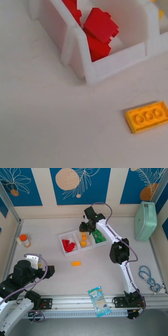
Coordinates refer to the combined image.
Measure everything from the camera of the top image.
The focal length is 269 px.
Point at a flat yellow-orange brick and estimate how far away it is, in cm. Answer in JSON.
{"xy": [149, 116], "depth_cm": 37.0}
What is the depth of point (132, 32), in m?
0.388
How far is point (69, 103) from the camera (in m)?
0.350
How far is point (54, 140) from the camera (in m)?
0.323
